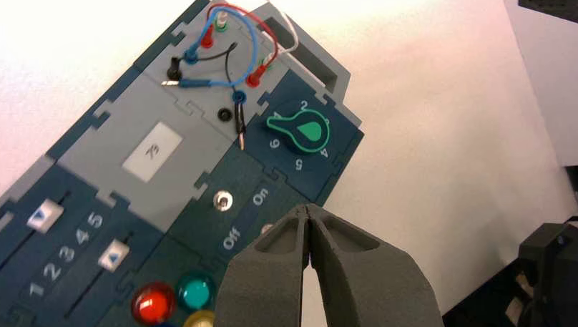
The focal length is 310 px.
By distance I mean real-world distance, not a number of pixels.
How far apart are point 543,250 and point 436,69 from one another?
307 mm

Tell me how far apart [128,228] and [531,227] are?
0.661 metres

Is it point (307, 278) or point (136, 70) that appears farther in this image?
point (307, 278)

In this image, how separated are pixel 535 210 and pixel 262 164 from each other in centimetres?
56.4

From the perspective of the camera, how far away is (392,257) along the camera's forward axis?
86mm

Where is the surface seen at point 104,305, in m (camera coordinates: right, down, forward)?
(-0.143, 0.111, 0.237)

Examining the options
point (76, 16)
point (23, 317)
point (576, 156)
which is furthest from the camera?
point (576, 156)

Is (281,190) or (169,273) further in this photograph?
(281,190)

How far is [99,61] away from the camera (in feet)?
1.075

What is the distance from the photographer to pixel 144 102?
10.44 inches

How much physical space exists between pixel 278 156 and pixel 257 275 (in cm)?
23.1

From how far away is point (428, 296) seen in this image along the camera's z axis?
71mm

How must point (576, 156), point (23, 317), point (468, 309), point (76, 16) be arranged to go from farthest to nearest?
point (576, 156), point (468, 309), point (76, 16), point (23, 317)

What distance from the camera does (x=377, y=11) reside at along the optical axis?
483mm

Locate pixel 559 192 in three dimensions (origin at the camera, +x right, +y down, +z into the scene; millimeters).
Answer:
(533, 56, 610)

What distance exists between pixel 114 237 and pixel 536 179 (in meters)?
0.699

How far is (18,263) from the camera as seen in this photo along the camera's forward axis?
220mm

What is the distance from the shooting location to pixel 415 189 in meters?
0.475

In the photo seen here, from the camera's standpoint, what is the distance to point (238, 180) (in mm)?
288

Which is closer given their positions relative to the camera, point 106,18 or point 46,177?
point 46,177

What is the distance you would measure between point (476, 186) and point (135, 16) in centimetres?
56.1

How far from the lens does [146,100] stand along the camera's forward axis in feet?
0.873

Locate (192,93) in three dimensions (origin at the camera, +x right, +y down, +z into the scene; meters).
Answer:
(-0.088, -0.064, 0.281)
